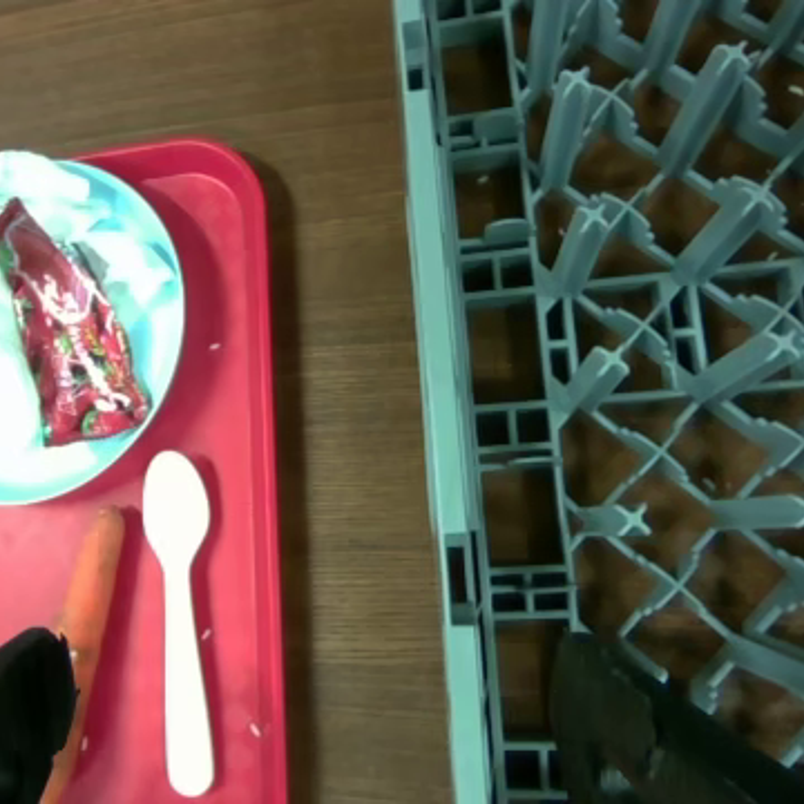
From the camera's view, which side of the gripper is the red wrapper not on, right or left?
right
Imagine wiping the image blank with a sideways stroke beginning at the right border. Does the red wrapper vanish ahead of the centre point?
no
The blue bowl @ [61, 467] should sit in the middle of the final image. Trimming is not allowed, only adding canvas: which side, right or left?
left
